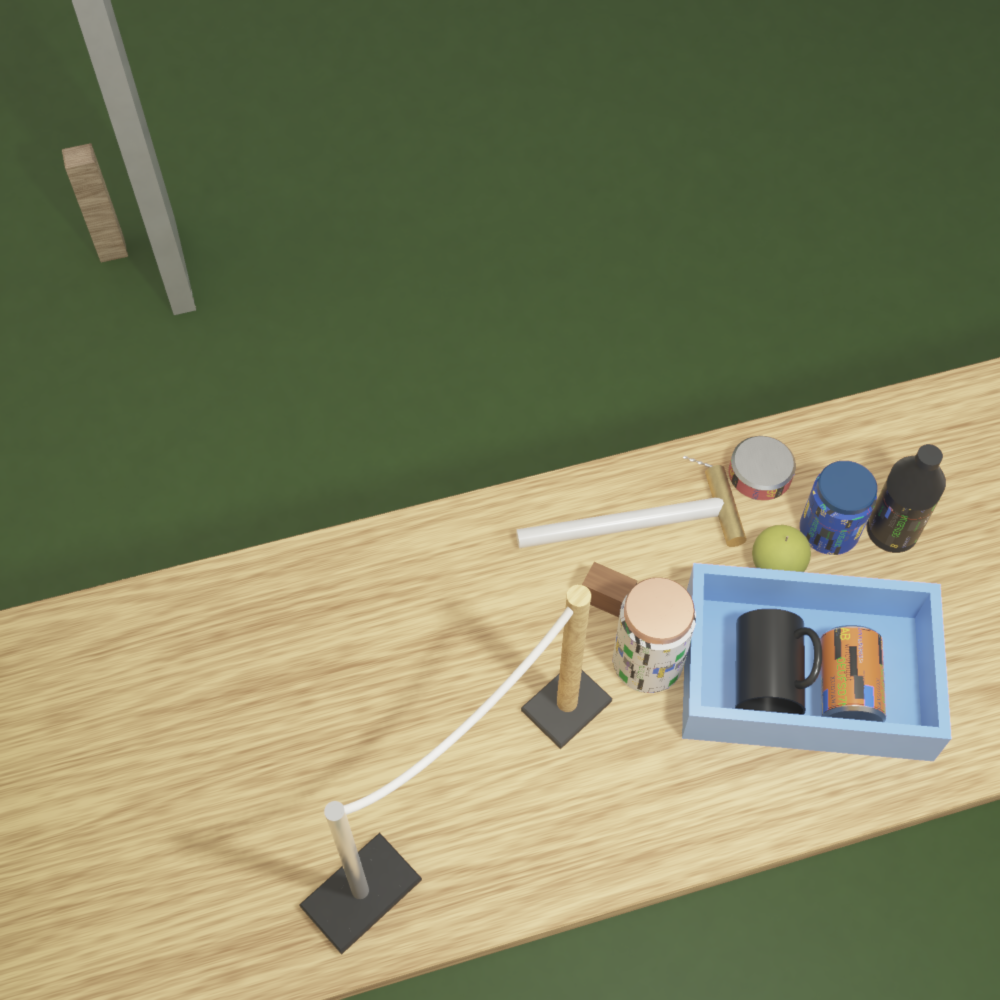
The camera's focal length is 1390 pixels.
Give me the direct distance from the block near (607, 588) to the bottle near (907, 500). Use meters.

0.38 m

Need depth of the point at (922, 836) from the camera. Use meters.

2.45 m

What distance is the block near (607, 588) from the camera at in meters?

1.73 m

